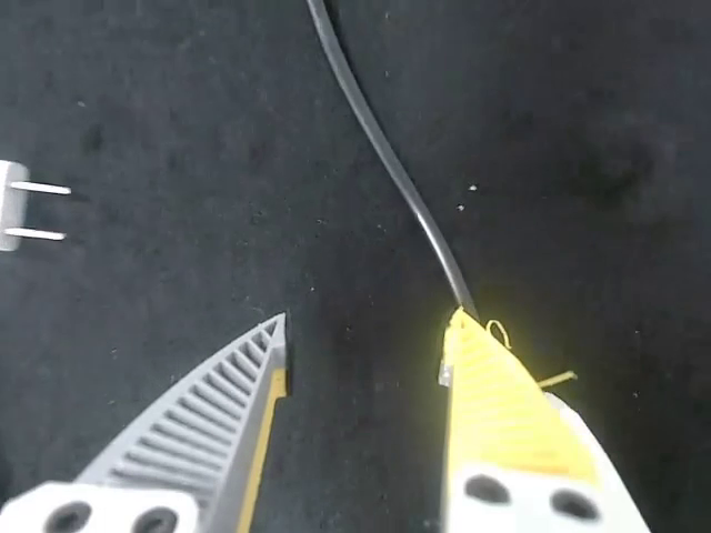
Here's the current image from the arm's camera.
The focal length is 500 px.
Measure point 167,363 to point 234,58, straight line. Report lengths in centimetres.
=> It's about 9.0 centimetres.
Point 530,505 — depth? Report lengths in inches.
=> Maybe 2.8 inches.
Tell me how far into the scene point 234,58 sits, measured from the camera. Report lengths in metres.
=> Looks like 0.148 metres.
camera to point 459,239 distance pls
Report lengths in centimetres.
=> Roughly 14.8 centimetres from the viewpoint.
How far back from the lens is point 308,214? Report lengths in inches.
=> 5.8 inches from the camera.
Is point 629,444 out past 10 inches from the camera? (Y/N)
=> N
